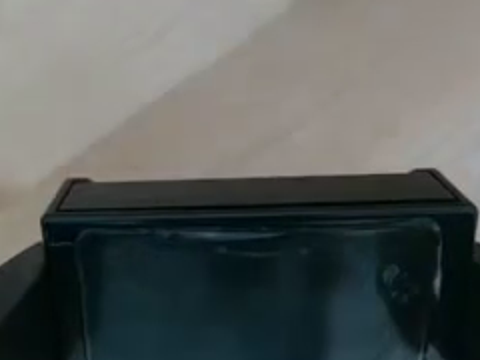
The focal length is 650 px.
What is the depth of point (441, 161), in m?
0.19
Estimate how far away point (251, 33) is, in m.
0.17
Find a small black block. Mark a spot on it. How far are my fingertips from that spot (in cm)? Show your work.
Where the fingertips would meet: at (249, 262), depth ~ 11.0 cm
Small black block: at (257, 291), depth ~ 9.3 cm
Ahead = object depth - fingertip depth = 9.3 - 11.0 = -1.7 cm
Right of the fingertips ~ 0.0 cm
Down from the fingertips ~ 0.1 cm
Straight-line distance = sqrt(ahead**2 + right**2 + down**2) = sqrt((-1.7)**2 + 0.0**2 + 0.1**2) = 1.7 cm
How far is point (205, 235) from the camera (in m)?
0.09
